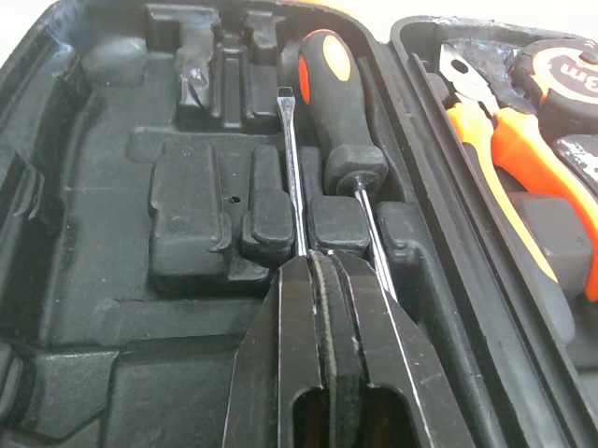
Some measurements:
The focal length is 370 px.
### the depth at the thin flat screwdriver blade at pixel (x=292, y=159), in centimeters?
13

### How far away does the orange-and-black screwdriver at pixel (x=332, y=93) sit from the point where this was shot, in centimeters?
15

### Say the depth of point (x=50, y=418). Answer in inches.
3

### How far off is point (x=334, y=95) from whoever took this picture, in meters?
0.15

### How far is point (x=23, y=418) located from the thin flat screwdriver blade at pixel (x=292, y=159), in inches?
4

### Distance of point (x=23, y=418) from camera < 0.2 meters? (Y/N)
Y

